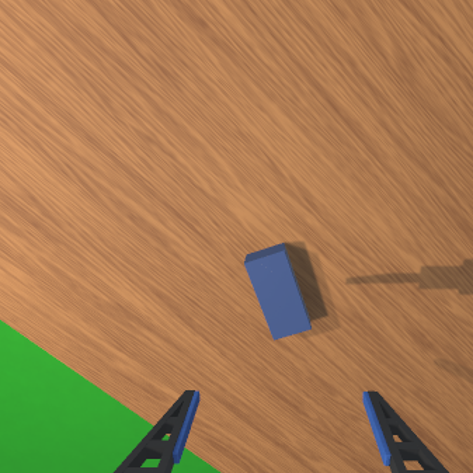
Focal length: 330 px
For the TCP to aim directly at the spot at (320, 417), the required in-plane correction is 43 mm right and 150 mm down.
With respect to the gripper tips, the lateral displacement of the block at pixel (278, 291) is 2 mm left.
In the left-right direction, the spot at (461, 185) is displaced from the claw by 148 mm right.
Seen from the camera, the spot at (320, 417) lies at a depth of 340 mm.
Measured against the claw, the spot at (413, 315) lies right.
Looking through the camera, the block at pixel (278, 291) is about 270 mm away.
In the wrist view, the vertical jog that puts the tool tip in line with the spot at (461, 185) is 89 mm up.
